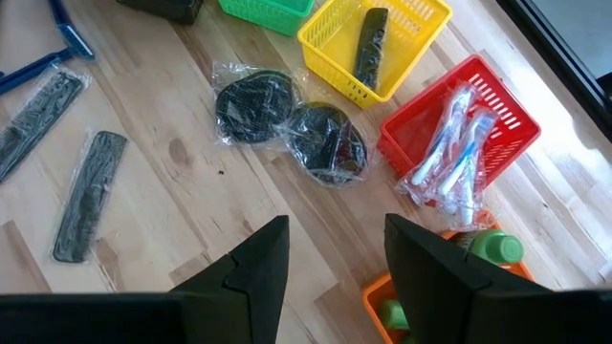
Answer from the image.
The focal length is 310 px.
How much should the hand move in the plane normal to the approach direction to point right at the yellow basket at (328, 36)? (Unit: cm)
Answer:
0.9 centimeters right and 7.8 centimeters up
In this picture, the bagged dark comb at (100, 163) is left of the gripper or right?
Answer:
left
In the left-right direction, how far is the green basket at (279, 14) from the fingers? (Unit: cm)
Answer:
4.4 centimeters left
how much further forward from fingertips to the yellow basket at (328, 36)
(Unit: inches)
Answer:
approx. 12.0 inches
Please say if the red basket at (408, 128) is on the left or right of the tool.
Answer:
right
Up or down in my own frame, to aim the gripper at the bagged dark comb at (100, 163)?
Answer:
down
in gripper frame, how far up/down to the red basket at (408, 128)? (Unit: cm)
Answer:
2.4 centimeters down
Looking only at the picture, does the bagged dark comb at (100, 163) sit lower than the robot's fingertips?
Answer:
no
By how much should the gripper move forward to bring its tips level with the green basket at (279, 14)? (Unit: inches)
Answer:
approx. 10.4 inches
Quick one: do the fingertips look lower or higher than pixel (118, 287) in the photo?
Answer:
higher
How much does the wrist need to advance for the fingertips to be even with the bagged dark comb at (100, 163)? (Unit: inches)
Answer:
approx. 7.5 inches
